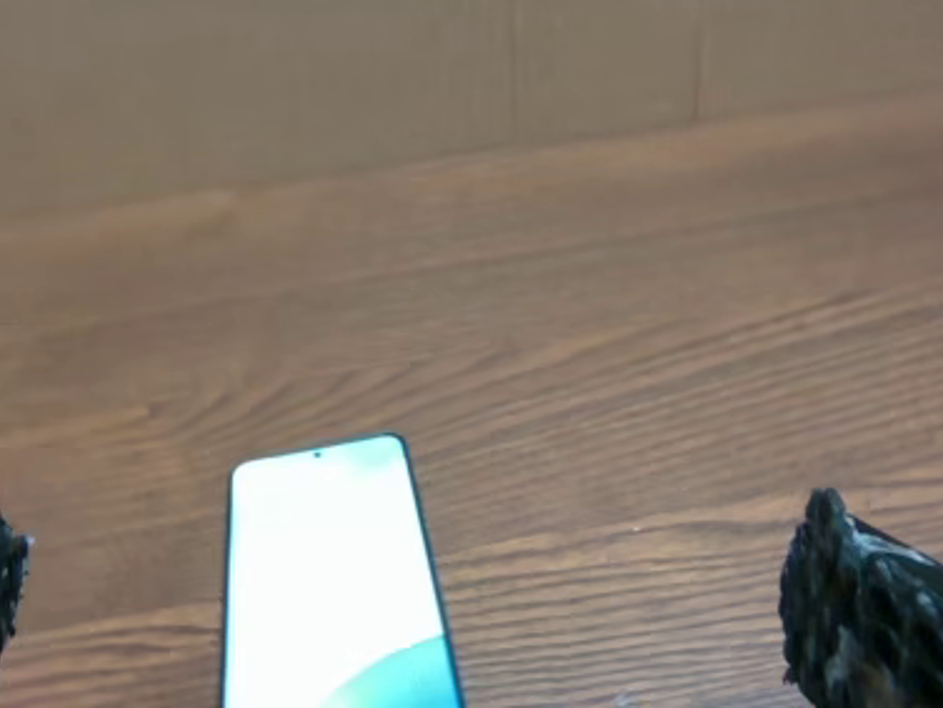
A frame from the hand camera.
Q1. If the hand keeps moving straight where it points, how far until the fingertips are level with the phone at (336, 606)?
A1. About 12.6 cm, forward only.

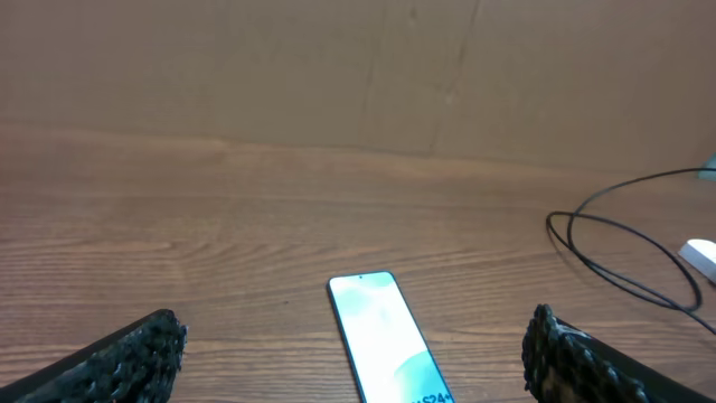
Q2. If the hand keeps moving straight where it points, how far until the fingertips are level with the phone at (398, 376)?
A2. About 14.2 cm, forward only.

